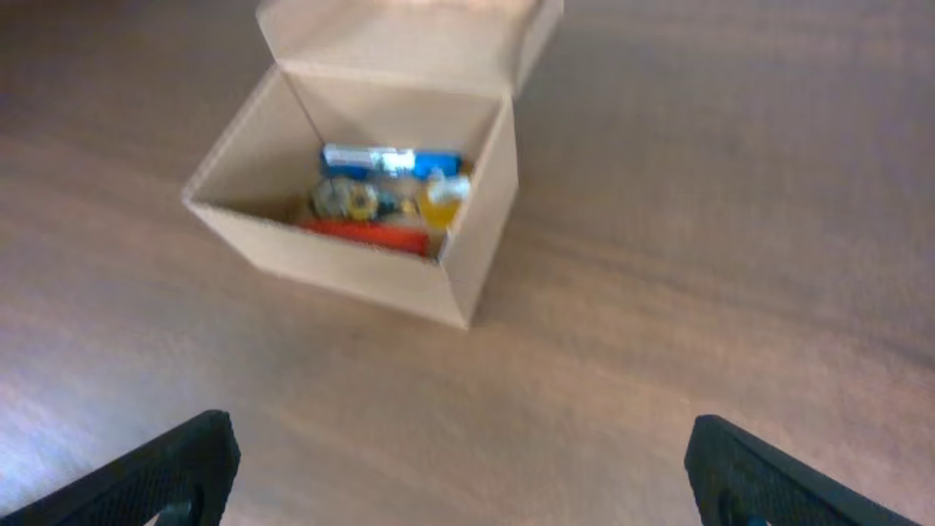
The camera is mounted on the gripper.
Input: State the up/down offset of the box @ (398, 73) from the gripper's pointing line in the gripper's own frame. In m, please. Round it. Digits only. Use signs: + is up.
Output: +0.05
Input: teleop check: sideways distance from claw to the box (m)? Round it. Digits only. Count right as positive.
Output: -0.05
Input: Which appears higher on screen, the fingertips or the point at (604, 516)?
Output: the fingertips
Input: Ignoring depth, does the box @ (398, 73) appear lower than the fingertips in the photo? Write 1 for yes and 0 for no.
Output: 0
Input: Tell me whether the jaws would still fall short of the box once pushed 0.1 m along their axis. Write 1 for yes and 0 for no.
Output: 1
